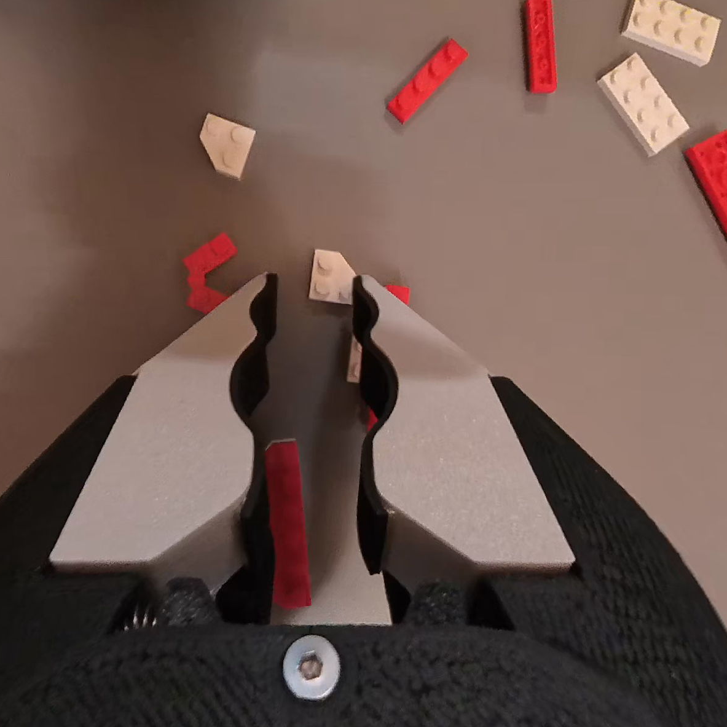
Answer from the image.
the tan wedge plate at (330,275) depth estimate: 15.7 cm
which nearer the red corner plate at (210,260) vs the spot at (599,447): the red corner plate at (210,260)
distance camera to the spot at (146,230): 14.6 cm
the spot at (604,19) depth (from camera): 17.3 cm
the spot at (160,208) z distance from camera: 14.7 cm
